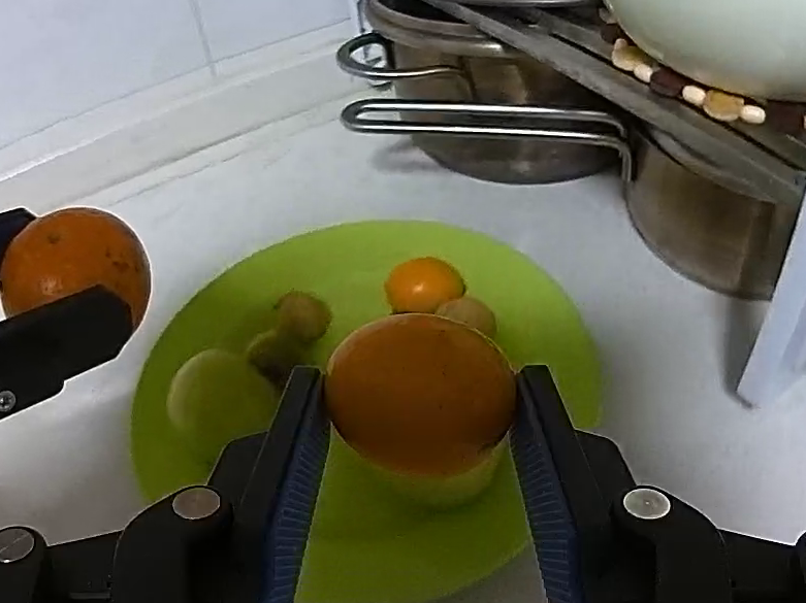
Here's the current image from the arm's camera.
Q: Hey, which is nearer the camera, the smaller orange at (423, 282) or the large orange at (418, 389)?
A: That's the large orange.
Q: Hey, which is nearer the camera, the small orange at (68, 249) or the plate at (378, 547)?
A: That's the small orange.
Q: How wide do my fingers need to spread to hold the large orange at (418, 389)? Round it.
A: 3 cm
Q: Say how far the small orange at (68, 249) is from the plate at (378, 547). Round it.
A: Straight line: 16 cm.
